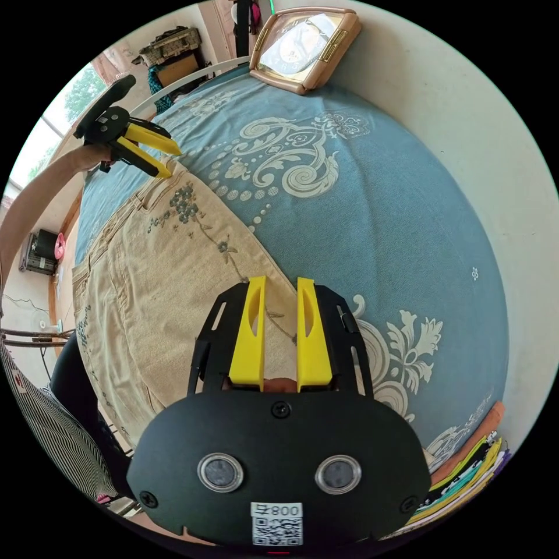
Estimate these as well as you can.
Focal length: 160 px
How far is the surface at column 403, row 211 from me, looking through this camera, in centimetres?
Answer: I'd say 20.0 centimetres.
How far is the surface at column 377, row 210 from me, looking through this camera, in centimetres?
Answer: I'd say 20.4 centimetres.
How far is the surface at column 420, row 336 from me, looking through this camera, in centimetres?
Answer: I'd say 17.9 centimetres.
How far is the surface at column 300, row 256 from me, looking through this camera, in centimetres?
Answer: I'd say 20.8 centimetres.
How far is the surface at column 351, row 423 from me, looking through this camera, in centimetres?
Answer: I'd say 4.0 centimetres.
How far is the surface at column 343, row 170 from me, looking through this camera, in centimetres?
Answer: I'd say 21.7 centimetres.
